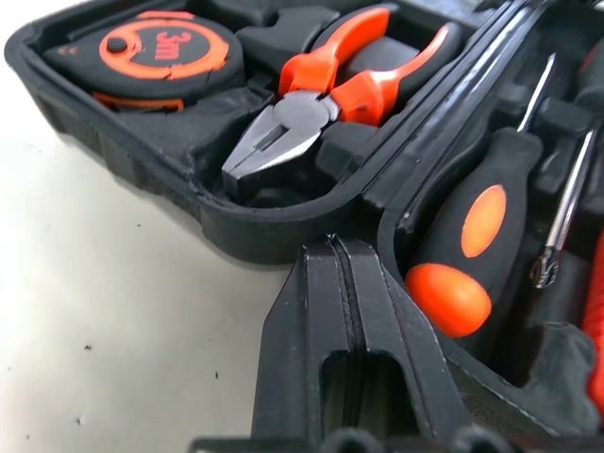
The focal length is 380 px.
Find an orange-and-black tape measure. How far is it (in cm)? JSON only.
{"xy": [156, 59], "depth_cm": 12.5}
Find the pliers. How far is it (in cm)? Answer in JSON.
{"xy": [311, 104], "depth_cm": 12.4}
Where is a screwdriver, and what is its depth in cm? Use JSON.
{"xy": [469, 249], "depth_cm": 9.4}
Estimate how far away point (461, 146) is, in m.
0.12
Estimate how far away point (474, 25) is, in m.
0.18
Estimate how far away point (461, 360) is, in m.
0.07
